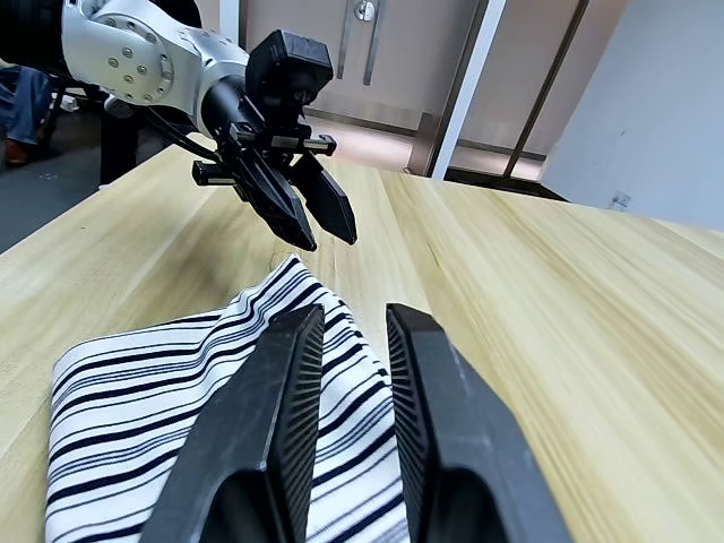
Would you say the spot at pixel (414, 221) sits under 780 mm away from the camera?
Yep.
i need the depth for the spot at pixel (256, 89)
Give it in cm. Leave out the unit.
21.7
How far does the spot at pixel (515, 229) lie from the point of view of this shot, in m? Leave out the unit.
0.484
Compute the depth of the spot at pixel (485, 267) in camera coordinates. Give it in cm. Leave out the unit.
36.4
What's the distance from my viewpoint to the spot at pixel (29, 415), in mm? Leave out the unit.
154
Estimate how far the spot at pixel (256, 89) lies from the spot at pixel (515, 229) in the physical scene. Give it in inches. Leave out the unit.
15.4
